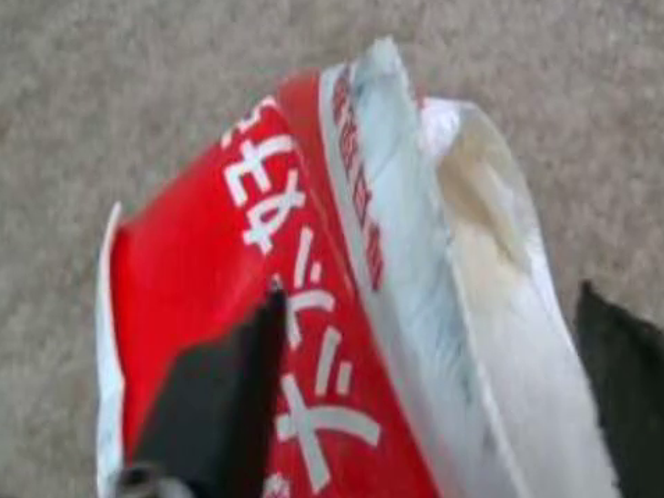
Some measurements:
### Find how much deeper point (28, 155) is than point (380, 429) in this image. Report lengths in mm.
102 mm

### Find how much deeper point (194, 196) is than the red snack packet at pixel (336, 430) in this image. Report lengths in mm.
37 mm

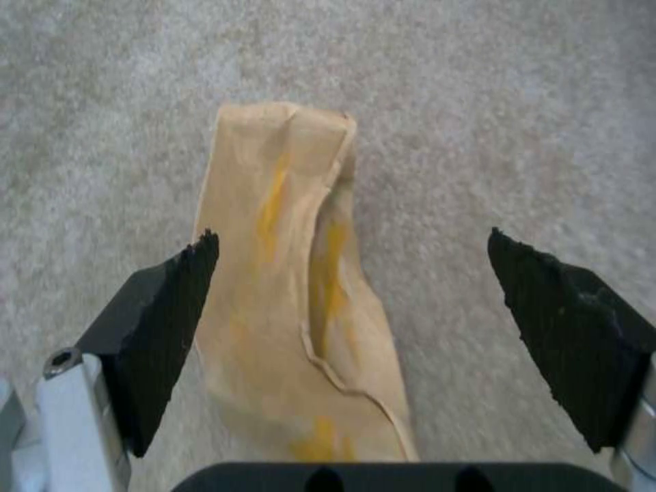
### Find how much deeper point (189, 113) is than point (272, 188) in this image. Report lengths in mm.
99 mm

### Find how much deeper point (20, 70) is than the brown paper bag at pixel (301, 308) in this image. Report lengths in mm.
106 mm

